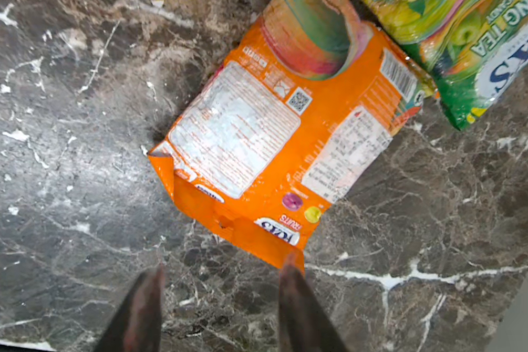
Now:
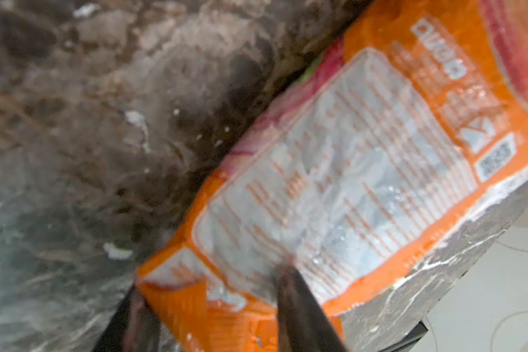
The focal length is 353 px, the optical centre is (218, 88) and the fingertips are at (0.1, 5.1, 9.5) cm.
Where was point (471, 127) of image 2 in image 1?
[277, 86]
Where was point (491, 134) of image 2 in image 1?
[287, 88]
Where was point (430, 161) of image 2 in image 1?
[265, 103]
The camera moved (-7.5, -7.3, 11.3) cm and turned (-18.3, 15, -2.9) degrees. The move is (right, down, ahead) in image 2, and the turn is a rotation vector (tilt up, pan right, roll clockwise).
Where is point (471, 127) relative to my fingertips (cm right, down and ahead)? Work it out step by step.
Same point in image 1: (277, 86)
Lens distortion: small
Corrected for the turn = (277, 86) rotated by (18.3, -15, 2.9) degrees = (187, -30)
Disparity in x = 187 - 471 = -284 px
Pixels from centre = 187 - 218 = -31 px
Depth = (focal length * move right - pixels from centre * move ahead) / disparity = (353 * (-7.5) - (-31) * 11.3) / (-284) = (-2647.5 - (-350.3)) / (-284) = -2297.2 / (-284) = 8.1 cm
Right of the camera = (x - centre x) * depth / focal length = (471 - 218) * 8.1 / 353 = 5.8 cm
Down from the camera = (y - centre y) * depth / focal length = (127 - 88) * 8.1 / 353 = 0.9 cm
From the fingertips = (right, down, depth) - fingertips = (5.8, 0.9, 8.1) - (0.1, 5.1, 9.5) = (5.7, -4.2, -1.4) cm
Between the fingers? no
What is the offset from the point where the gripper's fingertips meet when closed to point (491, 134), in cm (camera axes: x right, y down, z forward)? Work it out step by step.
Same point in image 1: (287, 88)
Lens distortion: small
Corrected for the turn = (287, 88) rotated by (18.3, -15, 2.9) degrees = (197, -27)
Disparity in x = 197 - 491 = -294 px
Pixels from centre = 197 - 218 = -21 px
Depth = (focal length * move right - pixels from centre * move ahead) / disparity = (353 * (-7.5) - (-21) * 11.3) / (-294) = (-2647.5 - (-237.3)) / (-294) = -2410.2 / (-294) = 8.2 cm
Right of the camera = (x - centre x) * depth / focal length = (491 - 218) * 8.2 / 353 = 6.3 cm
Down from the camera = (y - centre y) * depth / focal length = (134 - 88) * 8.2 / 353 = 1.1 cm
From the fingertips = (right, down, depth) - fingertips = (6.3, 1.1, 8.2) - (0.1, 5.1, 9.5) = (6.2, -4.0, -1.3) cm
Between the fingers? no
